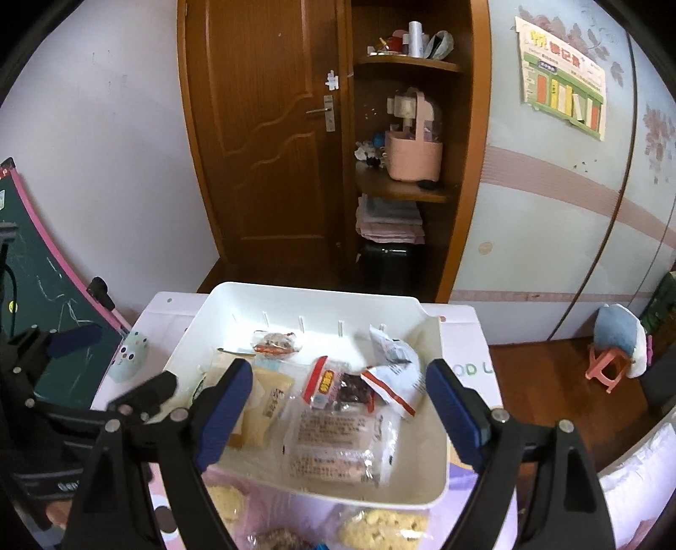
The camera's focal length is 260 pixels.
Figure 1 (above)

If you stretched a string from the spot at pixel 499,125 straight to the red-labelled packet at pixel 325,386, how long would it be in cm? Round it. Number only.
75

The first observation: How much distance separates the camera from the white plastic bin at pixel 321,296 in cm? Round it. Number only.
34

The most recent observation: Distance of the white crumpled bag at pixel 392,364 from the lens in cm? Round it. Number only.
29

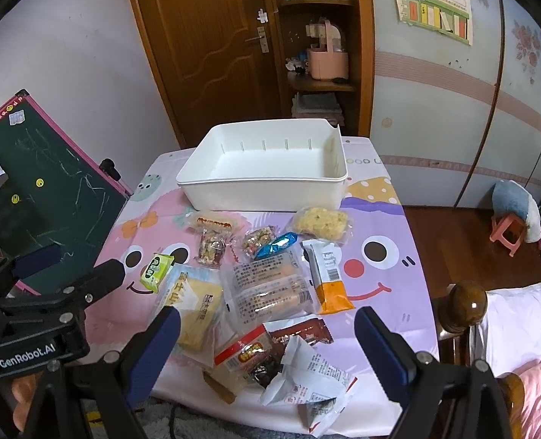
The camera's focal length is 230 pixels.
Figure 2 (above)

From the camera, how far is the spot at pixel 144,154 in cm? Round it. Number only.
131

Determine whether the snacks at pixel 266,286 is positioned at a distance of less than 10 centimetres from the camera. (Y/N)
N

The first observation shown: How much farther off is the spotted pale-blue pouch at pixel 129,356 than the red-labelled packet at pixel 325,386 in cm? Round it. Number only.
6

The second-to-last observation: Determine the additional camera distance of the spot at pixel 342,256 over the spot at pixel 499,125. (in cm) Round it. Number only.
111

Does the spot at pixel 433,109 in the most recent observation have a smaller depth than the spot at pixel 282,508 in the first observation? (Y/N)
N

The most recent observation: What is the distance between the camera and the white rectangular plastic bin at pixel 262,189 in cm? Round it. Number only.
40

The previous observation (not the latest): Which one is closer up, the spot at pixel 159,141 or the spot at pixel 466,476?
spot at pixel 466,476

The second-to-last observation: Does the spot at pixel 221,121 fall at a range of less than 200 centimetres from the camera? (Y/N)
Y

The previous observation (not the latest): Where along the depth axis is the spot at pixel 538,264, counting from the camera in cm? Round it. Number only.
78

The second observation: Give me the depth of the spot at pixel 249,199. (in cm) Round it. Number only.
42

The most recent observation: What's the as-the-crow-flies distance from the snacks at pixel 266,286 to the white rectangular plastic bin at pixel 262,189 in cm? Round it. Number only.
18

